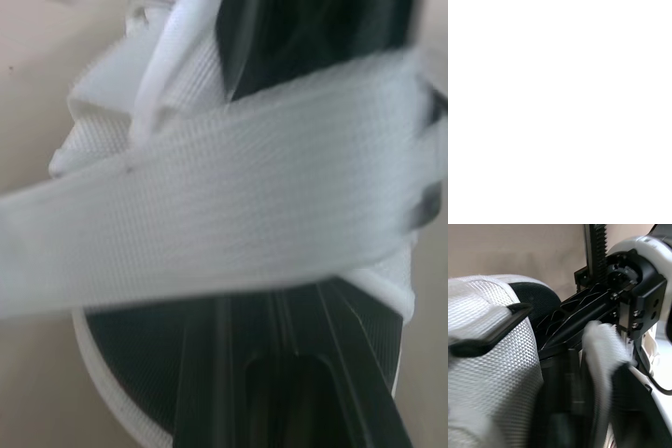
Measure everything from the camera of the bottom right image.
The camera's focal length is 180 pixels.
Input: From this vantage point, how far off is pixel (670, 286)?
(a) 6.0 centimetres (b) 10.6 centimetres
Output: b
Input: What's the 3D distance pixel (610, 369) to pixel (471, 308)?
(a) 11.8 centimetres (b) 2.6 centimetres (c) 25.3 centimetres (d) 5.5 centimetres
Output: d
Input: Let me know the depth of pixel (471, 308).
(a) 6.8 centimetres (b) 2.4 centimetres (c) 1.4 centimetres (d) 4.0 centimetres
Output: a
